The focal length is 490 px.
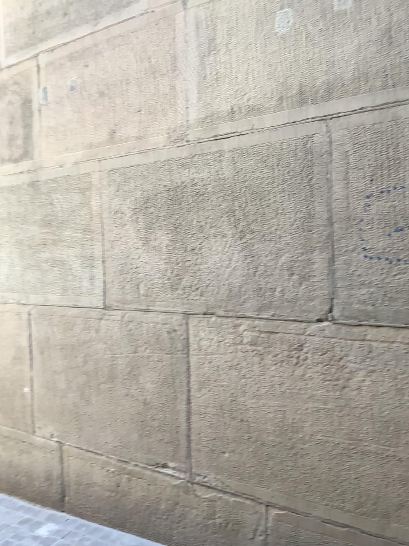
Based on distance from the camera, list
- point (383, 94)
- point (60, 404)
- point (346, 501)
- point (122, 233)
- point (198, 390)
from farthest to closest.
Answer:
point (60, 404), point (122, 233), point (198, 390), point (346, 501), point (383, 94)

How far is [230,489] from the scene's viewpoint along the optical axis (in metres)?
2.54

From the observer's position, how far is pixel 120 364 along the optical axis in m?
2.93

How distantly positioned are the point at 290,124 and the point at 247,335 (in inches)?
40.1

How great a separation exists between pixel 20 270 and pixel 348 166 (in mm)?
2344

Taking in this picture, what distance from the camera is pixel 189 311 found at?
264cm

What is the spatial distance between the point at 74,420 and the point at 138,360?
735 millimetres

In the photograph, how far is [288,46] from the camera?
2.24m

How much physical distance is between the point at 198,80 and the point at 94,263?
1.23 metres

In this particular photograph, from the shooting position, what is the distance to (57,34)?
3115 mm

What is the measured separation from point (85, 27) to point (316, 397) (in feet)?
8.22

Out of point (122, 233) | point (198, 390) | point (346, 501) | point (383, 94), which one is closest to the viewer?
point (383, 94)

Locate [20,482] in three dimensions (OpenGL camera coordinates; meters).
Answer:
(-1.32, -1.50, -3.54)

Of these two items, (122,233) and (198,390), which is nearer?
(198,390)

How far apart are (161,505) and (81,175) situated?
2.01 metres

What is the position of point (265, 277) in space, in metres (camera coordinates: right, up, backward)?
(0.29, -0.02, -2.37)

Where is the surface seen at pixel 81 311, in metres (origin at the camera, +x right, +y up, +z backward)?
(-0.78, -0.24, -3.11)

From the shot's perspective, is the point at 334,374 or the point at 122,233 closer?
the point at 334,374

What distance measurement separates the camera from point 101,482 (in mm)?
3082

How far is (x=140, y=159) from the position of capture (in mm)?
2767

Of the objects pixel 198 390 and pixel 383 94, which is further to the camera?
pixel 198 390

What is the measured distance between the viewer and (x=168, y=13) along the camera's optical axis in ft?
8.60

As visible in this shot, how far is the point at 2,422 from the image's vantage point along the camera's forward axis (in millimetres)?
3630
